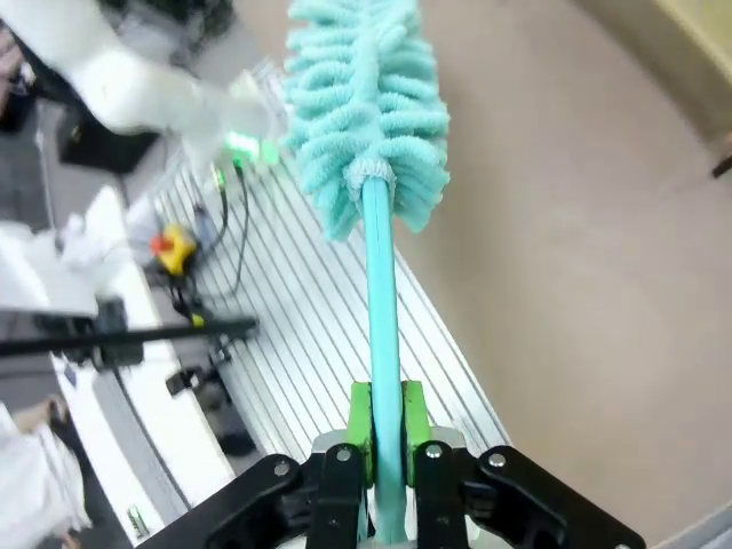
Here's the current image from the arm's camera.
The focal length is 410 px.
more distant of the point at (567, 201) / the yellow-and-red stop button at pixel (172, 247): yellow-and-red stop button at pixel (172, 247)
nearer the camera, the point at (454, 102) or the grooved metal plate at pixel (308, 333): point at (454, 102)
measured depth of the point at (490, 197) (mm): 481
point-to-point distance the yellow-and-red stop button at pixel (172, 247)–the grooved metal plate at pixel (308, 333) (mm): 358
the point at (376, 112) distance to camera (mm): 146
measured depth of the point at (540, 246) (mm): 456
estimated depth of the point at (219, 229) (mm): 822
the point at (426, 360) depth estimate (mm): 653
